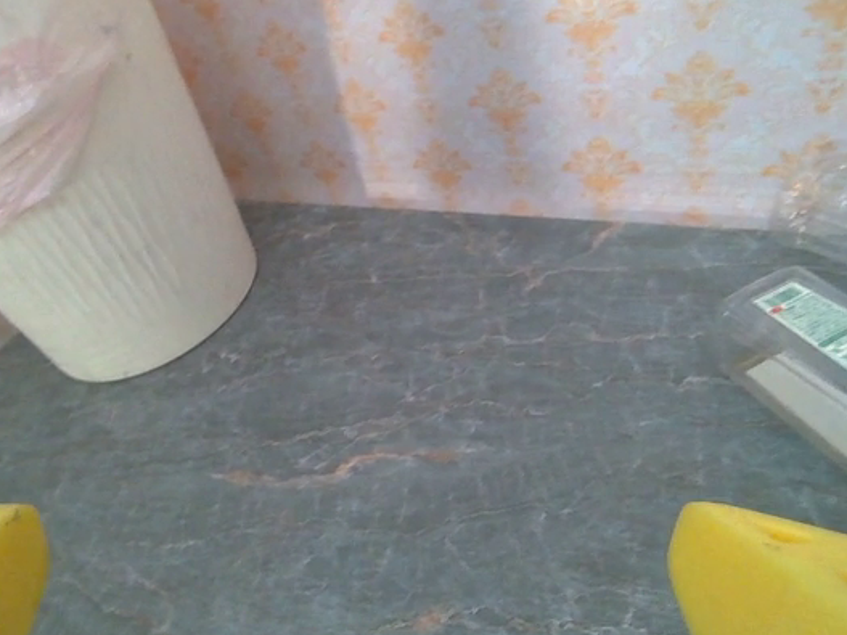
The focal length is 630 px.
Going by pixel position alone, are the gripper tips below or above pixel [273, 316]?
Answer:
below
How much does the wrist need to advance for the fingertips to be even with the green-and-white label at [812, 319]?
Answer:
0.208 meters
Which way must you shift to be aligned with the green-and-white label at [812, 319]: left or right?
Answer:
right
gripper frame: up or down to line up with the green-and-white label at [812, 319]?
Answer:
down
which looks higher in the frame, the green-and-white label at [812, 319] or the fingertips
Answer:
the green-and-white label at [812, 319]
